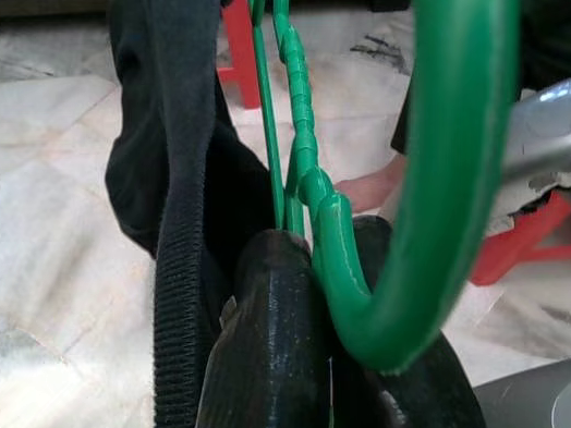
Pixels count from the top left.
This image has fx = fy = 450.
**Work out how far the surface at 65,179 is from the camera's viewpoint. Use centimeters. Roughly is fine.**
Depth: 101 cm.

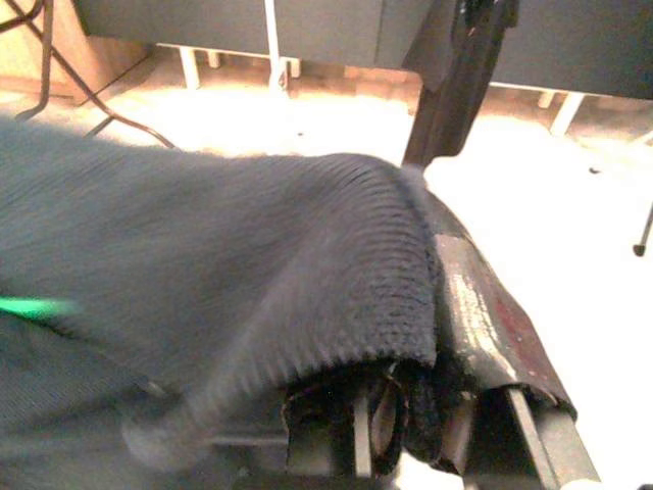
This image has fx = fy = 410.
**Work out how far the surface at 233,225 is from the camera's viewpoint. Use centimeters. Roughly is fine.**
Depth: 7 cm.

